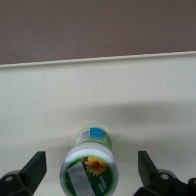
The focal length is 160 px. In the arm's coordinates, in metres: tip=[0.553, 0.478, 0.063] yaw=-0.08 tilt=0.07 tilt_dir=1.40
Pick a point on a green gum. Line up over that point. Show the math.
Green gum: pixel (89, 169)
Spot straight below the gripper: (93, 152)
Offset right in the picture ≈ -0.002 m
Offset up in the picture ≈ -0.010 m
Picture right, in the arm's axes = (cos(yaw), sin(yaw)) = (cos(-0.08), sin(-0.08)) = (0.997, -0.080)
Picture up, in the arm's axes = (-sin(yaw), cos(yaw)) = (0.080, 0.997)
Move = offset right · picture right + offset up · picture up = -0.002 · (0.997, -0.080) + (-0.010) · (0.080, 0.997) = (-0.003, -0.010) m
New position = tip + move = (0.553, 0.478) + (-0.003, -0.010) = (0.550, 0.468) m
Length of the move = √((-0.003)² + (-0.010)²) = 0.010 m
Lined up to begin with (within 0.02 m)? 0.010 < 0.02, so yes
